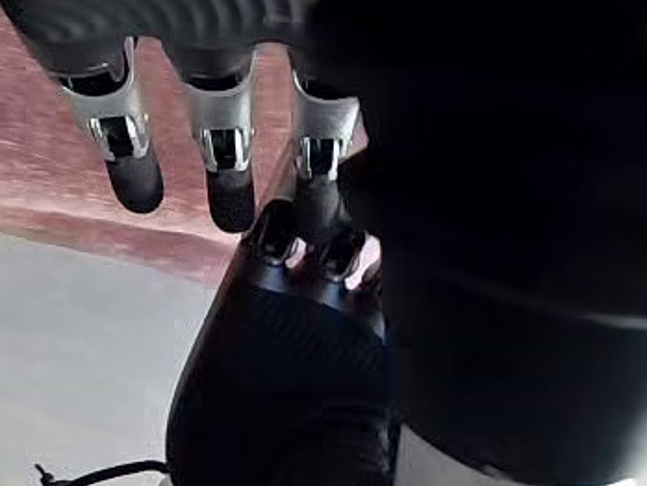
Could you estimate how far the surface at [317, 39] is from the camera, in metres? 0.067 m or so.
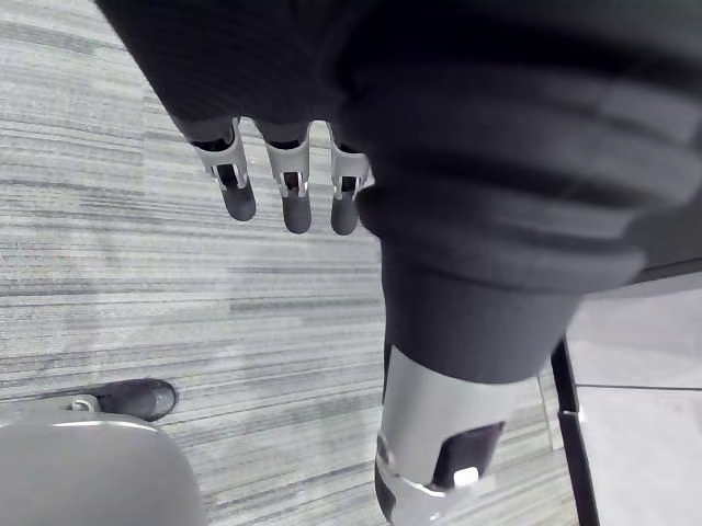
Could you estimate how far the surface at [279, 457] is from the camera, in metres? 0.595 m or so.
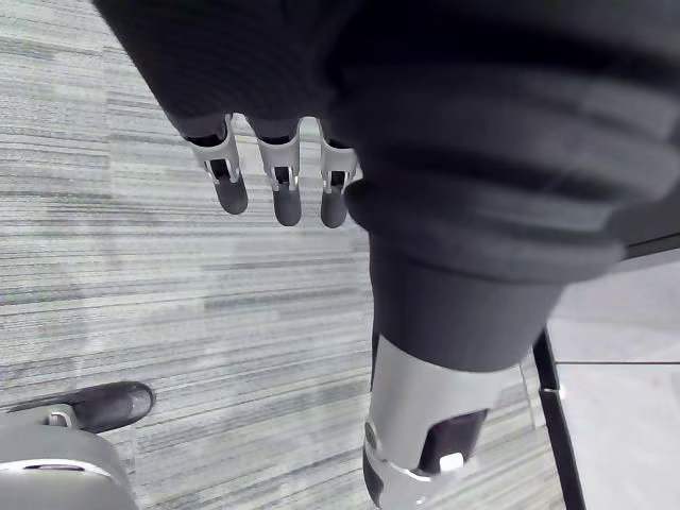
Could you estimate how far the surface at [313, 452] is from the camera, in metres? 0.617 m or so.
